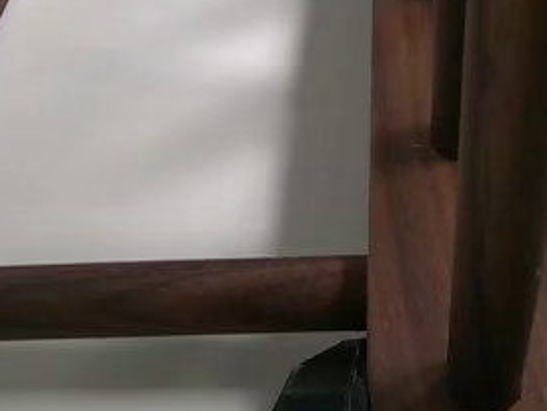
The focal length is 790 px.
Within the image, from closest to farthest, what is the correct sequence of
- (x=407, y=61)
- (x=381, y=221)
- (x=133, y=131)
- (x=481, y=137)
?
1. (x=481, y=137)
2. (x=381, y=221)
3. (x=407, y=61)
4. (x=133, y=131)

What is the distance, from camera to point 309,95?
148 mm

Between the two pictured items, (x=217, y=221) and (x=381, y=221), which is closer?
(x=381, y=221)

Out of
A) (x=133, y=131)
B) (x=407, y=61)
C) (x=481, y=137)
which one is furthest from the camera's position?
(x=133, y=131)

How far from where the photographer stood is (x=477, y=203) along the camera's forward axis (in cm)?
6.1

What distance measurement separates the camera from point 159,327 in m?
0.100

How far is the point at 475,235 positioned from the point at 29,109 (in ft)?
0.357

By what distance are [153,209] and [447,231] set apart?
55 millimetres

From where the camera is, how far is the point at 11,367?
0.114 meters

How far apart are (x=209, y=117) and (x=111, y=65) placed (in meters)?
0.025

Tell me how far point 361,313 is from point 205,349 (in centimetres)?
2.7

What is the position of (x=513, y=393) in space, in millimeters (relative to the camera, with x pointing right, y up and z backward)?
(23, -18, -74)

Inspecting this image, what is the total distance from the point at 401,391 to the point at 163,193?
6.6 cm

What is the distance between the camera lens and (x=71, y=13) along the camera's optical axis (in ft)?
0.561

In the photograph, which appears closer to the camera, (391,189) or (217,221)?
(391,189)

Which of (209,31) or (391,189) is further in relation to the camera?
(209,31)

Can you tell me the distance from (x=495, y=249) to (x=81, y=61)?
0.378 feet

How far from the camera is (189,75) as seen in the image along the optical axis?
154 mm

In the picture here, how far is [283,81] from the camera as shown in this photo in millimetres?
151

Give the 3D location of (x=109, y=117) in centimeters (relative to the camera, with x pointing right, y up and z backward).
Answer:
(-2.8, 1.5, -14.8)

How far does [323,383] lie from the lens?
81mm

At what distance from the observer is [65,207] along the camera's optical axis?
0.441 ft

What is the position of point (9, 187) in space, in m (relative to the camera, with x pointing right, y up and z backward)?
(-0.043, 0.003, -0.140)
